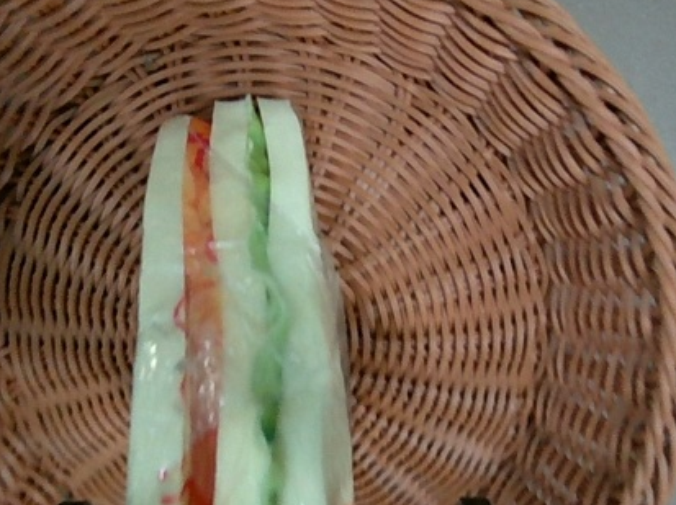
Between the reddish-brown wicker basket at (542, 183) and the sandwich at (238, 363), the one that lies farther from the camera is the reddish-brown wicker basket.
